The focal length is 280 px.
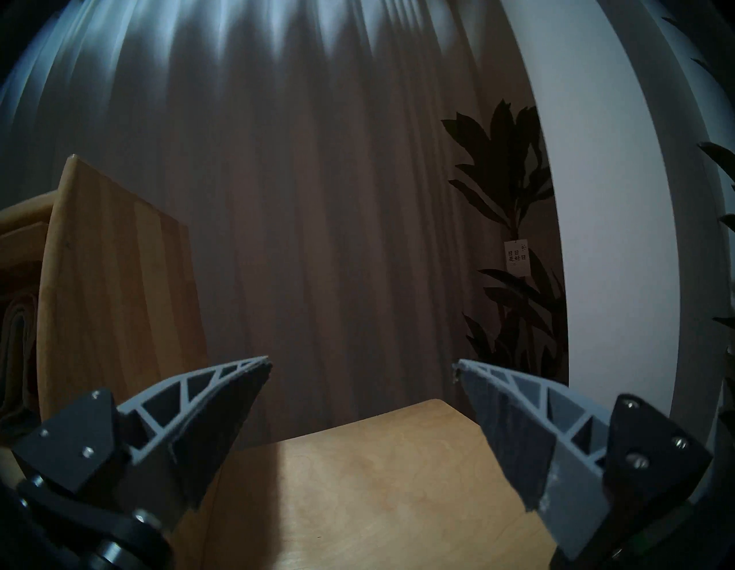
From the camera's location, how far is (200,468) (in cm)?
6.6

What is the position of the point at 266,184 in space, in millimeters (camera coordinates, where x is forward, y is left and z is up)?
(1004, 356, 359)

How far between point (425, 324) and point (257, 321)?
64.7 centimetres

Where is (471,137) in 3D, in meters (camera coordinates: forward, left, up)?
(0.879, -0.359, 0.480)

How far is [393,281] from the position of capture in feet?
3.596

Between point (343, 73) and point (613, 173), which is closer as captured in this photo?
point (613, 173)

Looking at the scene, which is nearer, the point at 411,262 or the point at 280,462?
the point at 280,462

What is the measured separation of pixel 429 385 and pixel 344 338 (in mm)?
409

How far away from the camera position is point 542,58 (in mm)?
406

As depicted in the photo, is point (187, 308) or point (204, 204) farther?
point (204, 204)

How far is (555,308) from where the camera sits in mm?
846

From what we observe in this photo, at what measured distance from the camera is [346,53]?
1069 mm

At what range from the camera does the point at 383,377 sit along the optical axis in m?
1.086

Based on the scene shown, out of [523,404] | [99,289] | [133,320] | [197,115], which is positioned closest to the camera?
[523,404]

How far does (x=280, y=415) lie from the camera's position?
3.292 ft

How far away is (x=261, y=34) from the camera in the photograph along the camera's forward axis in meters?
0.999

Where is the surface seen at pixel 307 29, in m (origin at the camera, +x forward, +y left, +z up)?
(1.026, 0.240, 1.078)

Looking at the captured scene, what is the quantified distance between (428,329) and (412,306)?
0.119 metres

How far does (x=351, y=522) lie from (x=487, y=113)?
155.9 cm

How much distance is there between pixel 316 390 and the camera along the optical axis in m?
1.033

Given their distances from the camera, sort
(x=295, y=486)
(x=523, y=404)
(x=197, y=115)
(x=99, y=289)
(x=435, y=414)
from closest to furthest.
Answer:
(x=523, y=404), (x=99, y=289), (x=295, y=486), (x=435, y=414), (x=197, y=115)

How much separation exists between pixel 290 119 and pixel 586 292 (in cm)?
110.1

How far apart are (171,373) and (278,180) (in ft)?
2.851
